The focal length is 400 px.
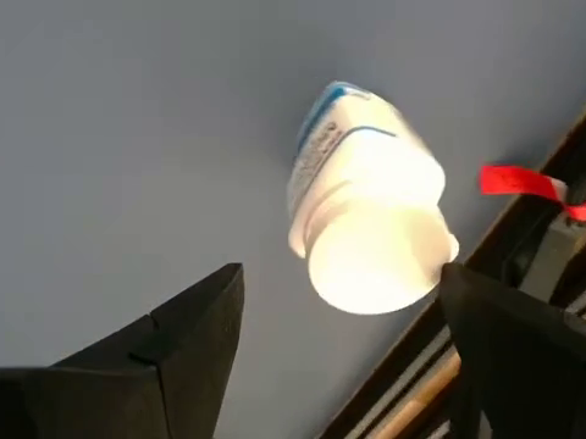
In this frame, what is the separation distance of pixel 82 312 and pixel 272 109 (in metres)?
0.173

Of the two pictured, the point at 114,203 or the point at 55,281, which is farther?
the point at 55,281

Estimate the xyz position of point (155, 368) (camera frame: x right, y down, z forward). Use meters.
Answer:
(-0.020, 0.021, 0.058)

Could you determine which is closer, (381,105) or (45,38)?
(381,105)

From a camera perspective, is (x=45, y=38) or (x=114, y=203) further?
(x=114, y=203)

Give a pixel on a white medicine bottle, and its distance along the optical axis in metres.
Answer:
(363, 232), 0.103 metres

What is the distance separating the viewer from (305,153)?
0.141 metres

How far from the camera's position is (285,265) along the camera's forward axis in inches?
8.50

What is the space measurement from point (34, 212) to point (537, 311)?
0.222m

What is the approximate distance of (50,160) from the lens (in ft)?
0.623

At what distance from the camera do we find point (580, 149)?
0.544ft

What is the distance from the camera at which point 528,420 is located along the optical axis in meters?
0.073

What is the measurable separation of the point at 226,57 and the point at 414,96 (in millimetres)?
79

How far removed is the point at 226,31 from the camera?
15.5 centimetres

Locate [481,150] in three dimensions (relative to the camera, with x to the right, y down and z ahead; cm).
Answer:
(8.5, -3.1, 17.4)

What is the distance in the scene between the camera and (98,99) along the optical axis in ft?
0.567

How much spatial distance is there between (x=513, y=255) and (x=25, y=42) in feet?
0.736

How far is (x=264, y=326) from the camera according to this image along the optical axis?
9.52 inches
